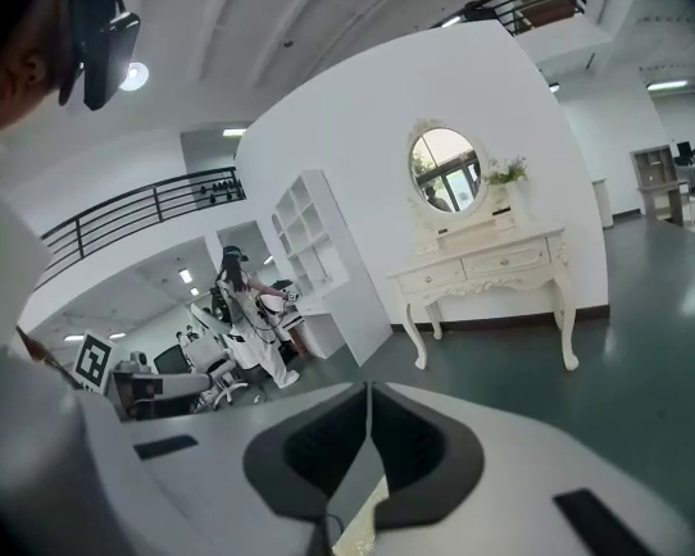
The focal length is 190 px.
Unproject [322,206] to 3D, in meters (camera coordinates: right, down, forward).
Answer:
(-0.273, -0.760, 1.995)

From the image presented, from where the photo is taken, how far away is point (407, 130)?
120.2 cm

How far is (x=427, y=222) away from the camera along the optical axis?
133.6 cm

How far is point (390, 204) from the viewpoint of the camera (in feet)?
5.202

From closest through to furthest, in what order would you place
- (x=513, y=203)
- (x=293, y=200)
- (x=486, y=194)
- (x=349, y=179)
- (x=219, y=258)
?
(x=513, y=203) < (x=486, y=194) < (x=349, y=179) < (x=293, y=200) < (x=219, y=258)

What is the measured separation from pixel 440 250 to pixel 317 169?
1672mm

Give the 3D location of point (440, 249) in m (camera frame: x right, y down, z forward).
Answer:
(0.665, -0.213, 1.281)

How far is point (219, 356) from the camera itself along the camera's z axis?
2.630 meters

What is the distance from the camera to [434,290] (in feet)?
3.468

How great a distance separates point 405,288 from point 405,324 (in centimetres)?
29.3

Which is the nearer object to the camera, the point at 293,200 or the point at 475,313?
the point at 475,313

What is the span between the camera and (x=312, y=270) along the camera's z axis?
2.624 metres

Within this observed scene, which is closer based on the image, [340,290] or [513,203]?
[513,203]

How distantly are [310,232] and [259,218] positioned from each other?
2.189 metres

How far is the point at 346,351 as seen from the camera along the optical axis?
2.281 meters

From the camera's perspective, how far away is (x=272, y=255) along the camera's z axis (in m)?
3.994

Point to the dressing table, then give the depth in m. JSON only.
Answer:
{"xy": [489, 276], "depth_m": 0.805}

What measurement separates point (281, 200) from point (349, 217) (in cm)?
109.2
